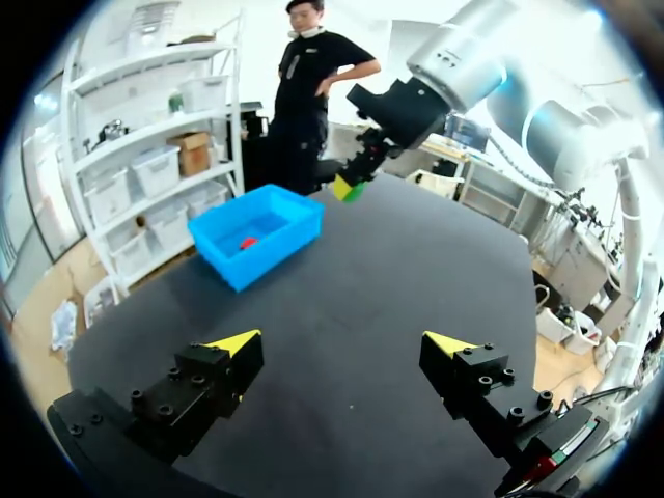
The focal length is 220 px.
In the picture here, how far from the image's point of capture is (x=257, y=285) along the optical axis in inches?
13.56

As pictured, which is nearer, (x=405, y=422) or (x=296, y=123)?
(x=405, y=422)

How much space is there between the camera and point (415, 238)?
512 mm

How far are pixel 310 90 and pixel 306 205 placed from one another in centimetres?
91.4

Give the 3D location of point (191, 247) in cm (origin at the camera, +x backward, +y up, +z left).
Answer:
(-133.8, 4.8, 110.3)

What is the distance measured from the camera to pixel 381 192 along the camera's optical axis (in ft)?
2.303

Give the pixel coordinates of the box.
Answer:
(255,237)

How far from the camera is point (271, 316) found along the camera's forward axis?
30.2 centimetres

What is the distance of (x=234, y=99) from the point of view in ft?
3.377

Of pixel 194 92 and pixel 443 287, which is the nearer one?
pixel 443 287

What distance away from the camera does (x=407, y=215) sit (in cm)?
60.0

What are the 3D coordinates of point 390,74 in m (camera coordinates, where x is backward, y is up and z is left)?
(-2.265, 2.545, -0.695)

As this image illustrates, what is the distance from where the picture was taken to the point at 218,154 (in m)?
1.292

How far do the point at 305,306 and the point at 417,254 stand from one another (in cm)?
27.4

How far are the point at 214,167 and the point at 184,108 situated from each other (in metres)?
0.483

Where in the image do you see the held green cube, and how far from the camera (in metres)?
(354, 193), 0.286 metres

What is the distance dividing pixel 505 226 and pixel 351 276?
3012 millimetres

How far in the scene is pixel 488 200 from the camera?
2.472m

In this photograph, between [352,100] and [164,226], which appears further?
[164,226]
